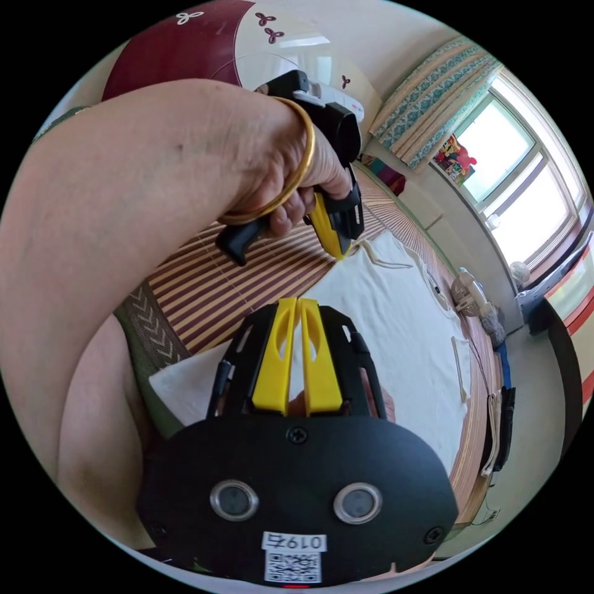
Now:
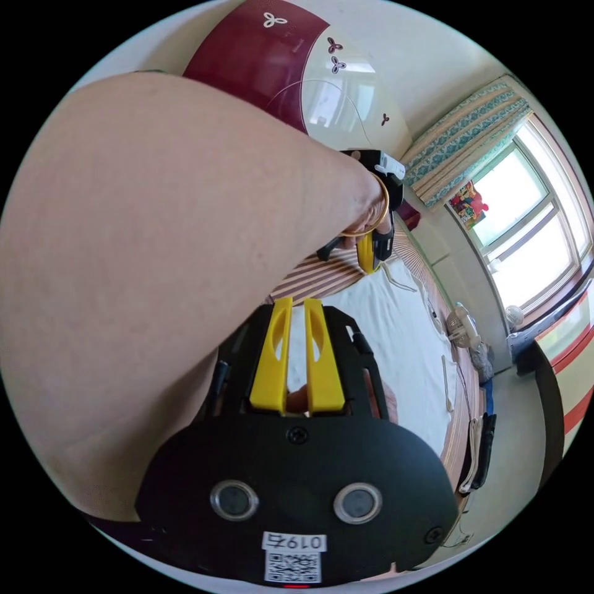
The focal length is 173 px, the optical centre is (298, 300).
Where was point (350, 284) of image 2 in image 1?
[311, 284]
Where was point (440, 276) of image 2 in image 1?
[437, 240]
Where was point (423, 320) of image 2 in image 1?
[424, 299]
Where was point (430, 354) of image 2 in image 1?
[437, 343]
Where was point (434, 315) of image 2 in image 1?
[437, 290]
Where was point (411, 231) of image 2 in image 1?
[398, 196]
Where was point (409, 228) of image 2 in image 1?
[396, 193]
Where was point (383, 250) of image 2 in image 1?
[353, 225]
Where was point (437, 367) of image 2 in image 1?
[448, 356]
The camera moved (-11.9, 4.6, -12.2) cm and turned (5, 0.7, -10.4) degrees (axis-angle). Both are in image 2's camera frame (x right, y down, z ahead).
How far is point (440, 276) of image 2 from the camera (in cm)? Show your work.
In image 1: (437, 240)
Lens distortion: too large to triangulate
Depth ≈ 194.3 cm
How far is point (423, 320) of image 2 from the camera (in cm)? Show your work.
In image 1: (424, 299)
Lens distortion: too large to triangulate
Depth ≈ 68.3 cm
